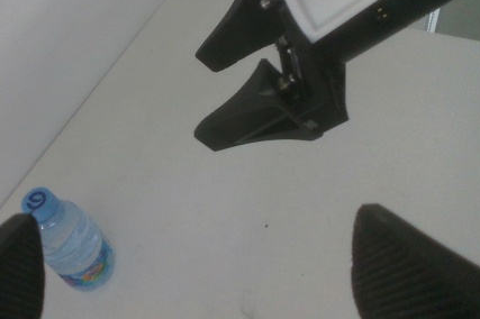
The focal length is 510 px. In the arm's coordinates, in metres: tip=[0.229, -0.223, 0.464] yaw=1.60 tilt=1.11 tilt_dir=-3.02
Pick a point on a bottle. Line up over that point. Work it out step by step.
Bottle: pixel (70, 249)
Spot straight below the gripper: below the image
Offset right in the image ≈ -0.190 m
Offset up in the image ≈ 0.183 m
Image right, in the arm's axes = (cos(yaw), sin(yaw)) = (cos(1.60), sin(1.60)) = (-0.029, 1.000)
Image up, in the arm's axes = (-sin(yaw), cos(yaw)) = (-1.000, -0.029)
Move = offset right × image right + offset up × image up = -0.190 × (-0.029, 1.000) + 0.183 × (-1.000, -0.029) = (-0.177, -0.195) m
Goal = tip + move = (0.229, -0.223) + (-0.177, -0.195) = (0.052, -0.418) m
Length of the move = √((-0.177)² + (-0.195)²) = 0.263 m
Lined up already (within 0.02 m)? 0.263 ≥ 0.02, so no
